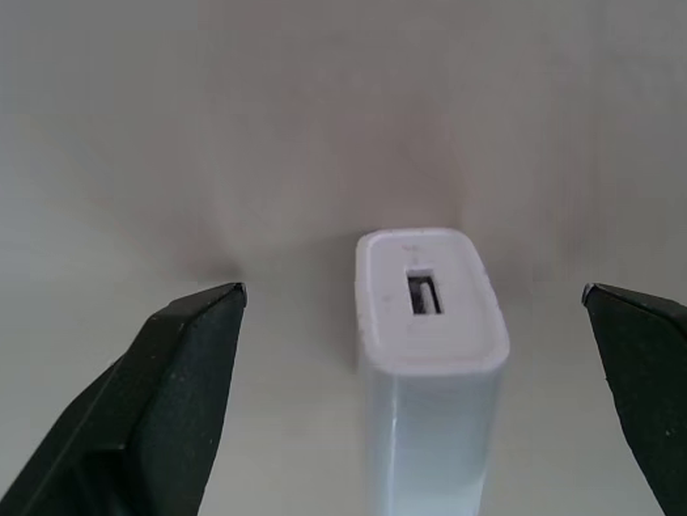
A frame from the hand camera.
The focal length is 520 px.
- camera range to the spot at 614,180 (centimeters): 9.6
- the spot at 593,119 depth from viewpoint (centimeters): 9.0
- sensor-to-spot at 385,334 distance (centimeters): 8.4
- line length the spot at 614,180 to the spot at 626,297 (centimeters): 2.4
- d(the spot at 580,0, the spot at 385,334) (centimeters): 6.2
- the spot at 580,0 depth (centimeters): 8.0
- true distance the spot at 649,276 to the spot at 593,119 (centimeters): 4.1
